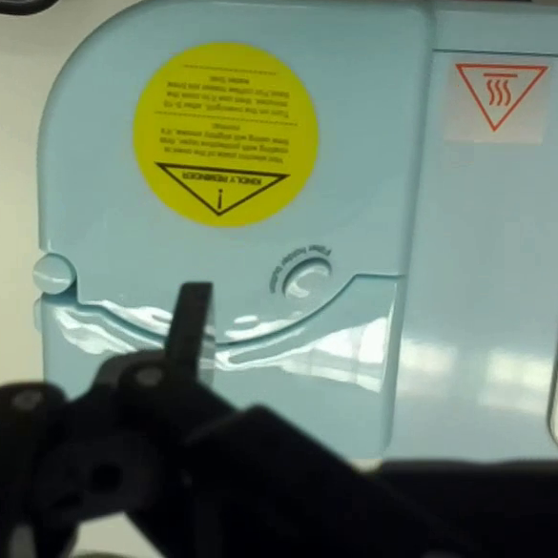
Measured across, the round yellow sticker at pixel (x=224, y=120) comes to 2.5 inches.
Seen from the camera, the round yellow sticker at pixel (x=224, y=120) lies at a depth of 9.6 inches.
